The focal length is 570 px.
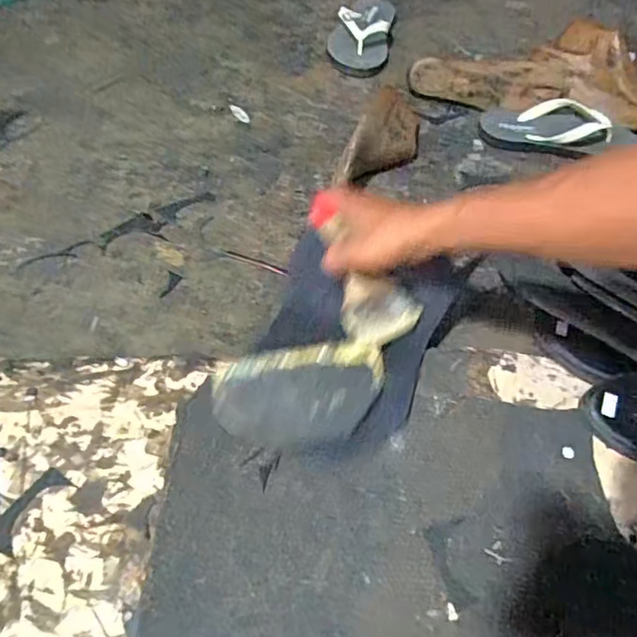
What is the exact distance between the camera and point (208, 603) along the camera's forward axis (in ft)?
1.539

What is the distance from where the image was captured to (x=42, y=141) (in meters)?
0.808

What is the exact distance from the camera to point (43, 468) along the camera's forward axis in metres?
0.529

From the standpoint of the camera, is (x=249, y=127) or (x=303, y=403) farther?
(x=249, y=127)

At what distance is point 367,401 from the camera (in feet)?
1.850

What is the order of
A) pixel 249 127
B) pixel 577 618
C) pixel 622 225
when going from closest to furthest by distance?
1. pixel 622 225
2. pixel 577 618
3. pixel 249 127

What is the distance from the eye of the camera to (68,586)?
471 millimetres

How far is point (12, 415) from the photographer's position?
549 mm

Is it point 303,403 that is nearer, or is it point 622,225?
point 622,225

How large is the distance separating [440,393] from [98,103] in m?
0.673

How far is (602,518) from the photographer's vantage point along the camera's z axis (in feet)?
1.753

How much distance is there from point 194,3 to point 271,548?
3.297 feet

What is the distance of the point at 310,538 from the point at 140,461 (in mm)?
170

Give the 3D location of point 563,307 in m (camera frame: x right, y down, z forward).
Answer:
(0.278, -0.012, 0.643)

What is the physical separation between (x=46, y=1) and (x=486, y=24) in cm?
82.0

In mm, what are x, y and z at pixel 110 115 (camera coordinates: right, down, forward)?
(-305, -298, 853)

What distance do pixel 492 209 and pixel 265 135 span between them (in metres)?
0.494

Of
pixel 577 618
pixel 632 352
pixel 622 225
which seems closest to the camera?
pixel 622 225

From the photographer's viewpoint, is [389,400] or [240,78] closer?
[389,400]

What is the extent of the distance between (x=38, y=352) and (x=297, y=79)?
0.616 m

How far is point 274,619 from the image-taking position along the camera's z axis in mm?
466

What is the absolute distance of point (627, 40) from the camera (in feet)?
3.306

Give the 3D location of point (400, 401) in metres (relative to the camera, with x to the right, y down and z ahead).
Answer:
(0.082, 0.082, 0.568)
